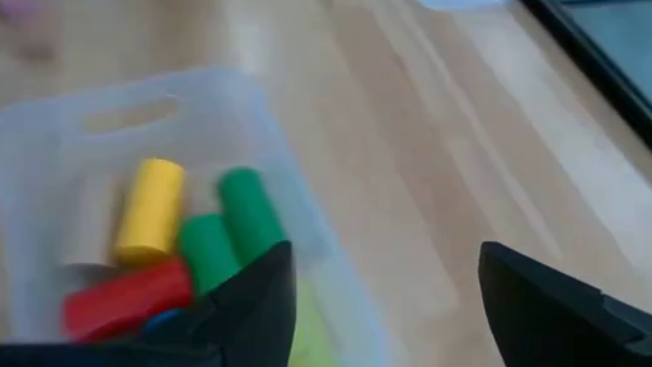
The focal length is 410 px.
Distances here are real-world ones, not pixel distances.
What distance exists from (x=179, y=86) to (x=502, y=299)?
21.8cm

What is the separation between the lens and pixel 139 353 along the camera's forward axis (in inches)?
1.73

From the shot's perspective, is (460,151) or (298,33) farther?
(298,33)

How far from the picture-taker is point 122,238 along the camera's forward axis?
234 mm

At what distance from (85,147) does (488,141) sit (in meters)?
0.30

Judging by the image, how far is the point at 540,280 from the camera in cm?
7.7

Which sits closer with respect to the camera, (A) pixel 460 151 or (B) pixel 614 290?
(B) pixel 614 290

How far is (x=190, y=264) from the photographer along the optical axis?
231 millimetres

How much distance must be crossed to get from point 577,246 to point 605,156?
10.8 cm

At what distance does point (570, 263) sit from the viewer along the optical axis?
286 millimetres

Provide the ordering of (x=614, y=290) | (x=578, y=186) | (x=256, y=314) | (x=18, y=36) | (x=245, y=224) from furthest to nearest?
(x=18, y=36) → (x=578, y=186) → (x=614, y=290) → (x=245, y=224) → (x=256, y=314)

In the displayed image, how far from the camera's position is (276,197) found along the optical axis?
0.968 ft

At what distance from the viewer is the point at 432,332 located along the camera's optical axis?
250mm

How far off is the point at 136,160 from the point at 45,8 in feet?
0.73

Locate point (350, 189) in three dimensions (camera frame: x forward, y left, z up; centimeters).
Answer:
(30.4, -1.8, -0.5)

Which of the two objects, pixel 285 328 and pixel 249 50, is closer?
pixel 285 328

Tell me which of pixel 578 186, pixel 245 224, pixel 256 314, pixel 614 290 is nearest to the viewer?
pixel 256 314

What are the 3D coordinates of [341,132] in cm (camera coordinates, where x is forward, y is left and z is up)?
(33.5, -1.3, 4.1)

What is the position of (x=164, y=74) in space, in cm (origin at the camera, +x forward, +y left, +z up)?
(35.3, 13.4, 9.1)

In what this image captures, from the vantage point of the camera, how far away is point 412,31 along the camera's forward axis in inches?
16.66

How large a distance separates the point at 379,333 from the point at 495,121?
220 mm

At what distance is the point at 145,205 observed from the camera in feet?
0.80

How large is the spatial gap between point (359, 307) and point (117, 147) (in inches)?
7.01
